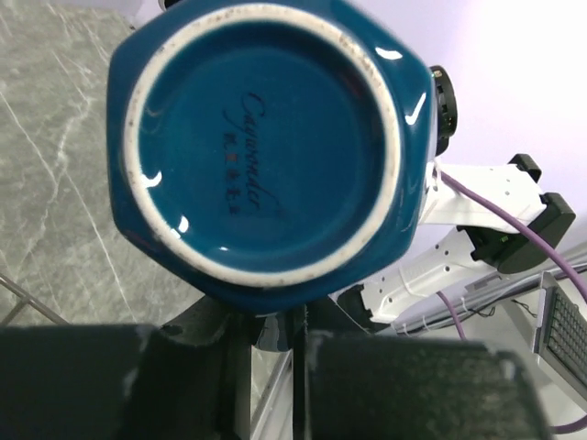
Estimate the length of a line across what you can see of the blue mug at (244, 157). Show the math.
Physical span ≈ 6.8 cm
Endpoints: (108, 157), (431, 157)
Span in pixels = 431 - 108 = 323 px
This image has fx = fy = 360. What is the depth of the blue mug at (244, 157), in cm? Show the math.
Depth = focal length × physical span / span in pixels = 360 × 6.8 / 323 = 7.6 cm
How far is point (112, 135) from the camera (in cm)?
7.3
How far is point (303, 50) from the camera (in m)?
0.070
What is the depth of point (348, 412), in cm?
3.0
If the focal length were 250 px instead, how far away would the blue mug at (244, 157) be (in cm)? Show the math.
Depth = focal length × physical span / span in pixels = 250 × 6.8 / 323 = 5.3 cm
